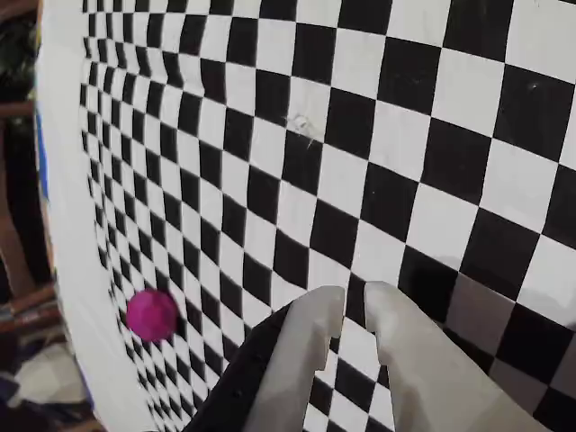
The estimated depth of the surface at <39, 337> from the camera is 47 inches.
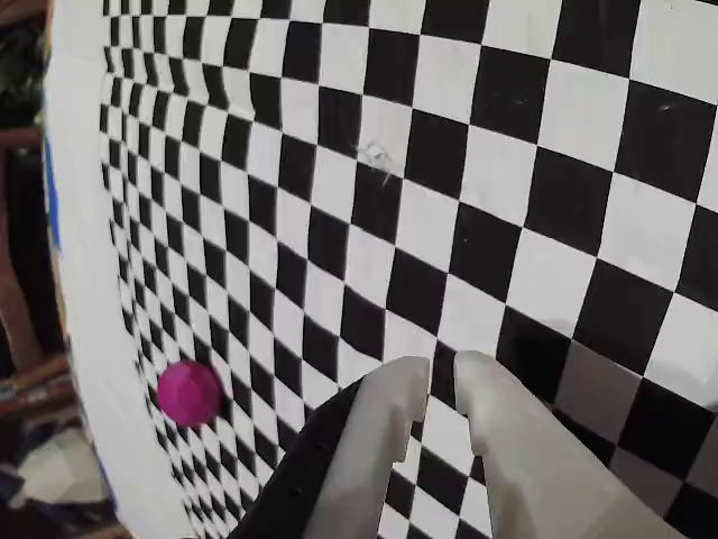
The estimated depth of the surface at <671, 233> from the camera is 5 inches.
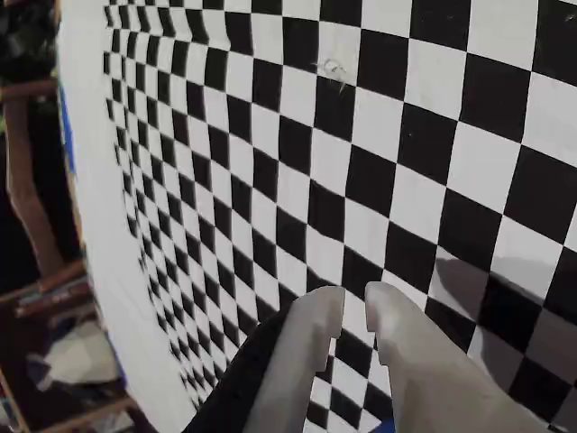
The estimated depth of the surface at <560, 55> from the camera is 4 inches.
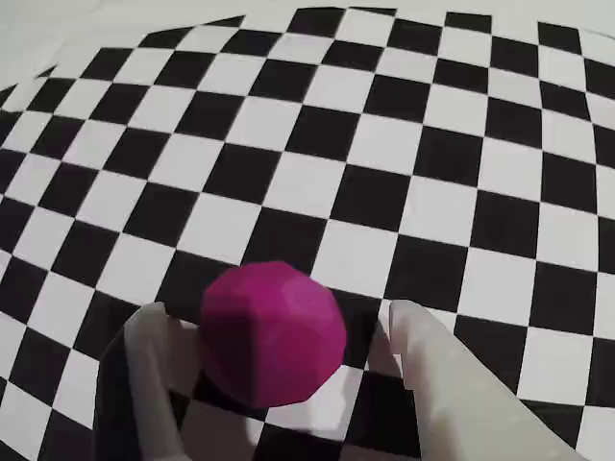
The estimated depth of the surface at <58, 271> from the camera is 6 inches.
